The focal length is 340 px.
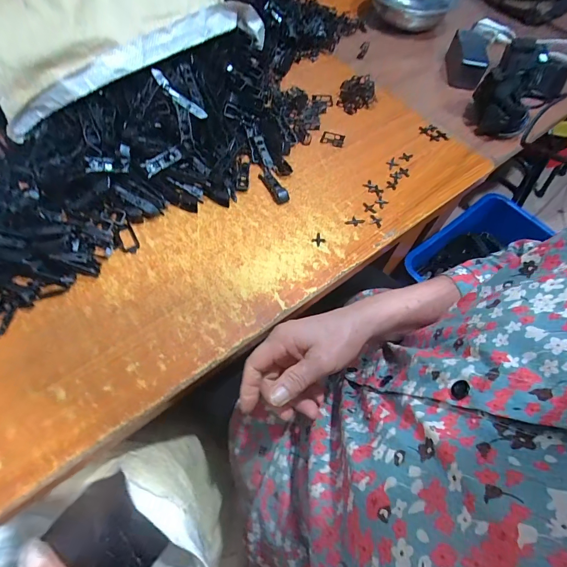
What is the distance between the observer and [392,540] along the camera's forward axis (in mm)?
175

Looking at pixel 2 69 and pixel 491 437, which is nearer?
pixel 491 437

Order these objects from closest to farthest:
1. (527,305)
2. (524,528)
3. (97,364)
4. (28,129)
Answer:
(524,528) < (527,305) < (97,364) < (28,129)

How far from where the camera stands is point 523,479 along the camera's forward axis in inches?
6.16

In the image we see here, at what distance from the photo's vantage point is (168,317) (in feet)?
1.35

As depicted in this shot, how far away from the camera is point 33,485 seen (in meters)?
0.32

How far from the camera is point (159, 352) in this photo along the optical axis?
1.272 ft

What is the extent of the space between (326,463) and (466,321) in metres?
0.17

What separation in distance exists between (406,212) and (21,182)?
0.57 meters

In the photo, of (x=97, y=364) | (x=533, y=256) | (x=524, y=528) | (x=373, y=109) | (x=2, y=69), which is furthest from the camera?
(x=373, y=109)

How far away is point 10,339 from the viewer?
0.39 m

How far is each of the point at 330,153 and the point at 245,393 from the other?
16.43 inches

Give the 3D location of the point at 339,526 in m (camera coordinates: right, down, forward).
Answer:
(0.039, 0.169, 0.235)

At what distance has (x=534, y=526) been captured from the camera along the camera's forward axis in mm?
138

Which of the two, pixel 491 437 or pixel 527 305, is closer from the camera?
pixel 491 437

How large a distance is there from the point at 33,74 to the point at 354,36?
0.66 metres

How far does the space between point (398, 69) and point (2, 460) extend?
93.2 cm

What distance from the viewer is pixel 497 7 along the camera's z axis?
944 mm

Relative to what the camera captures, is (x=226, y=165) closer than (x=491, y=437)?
No

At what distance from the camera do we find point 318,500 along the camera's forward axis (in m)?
0.26

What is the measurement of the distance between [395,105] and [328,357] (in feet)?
1.81

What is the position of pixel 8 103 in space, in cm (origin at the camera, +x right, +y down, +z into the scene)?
(-37.2, -24.4, 45.8)

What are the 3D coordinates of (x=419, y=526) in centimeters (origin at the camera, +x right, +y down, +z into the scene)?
(6.9, 12.3, 17.2)
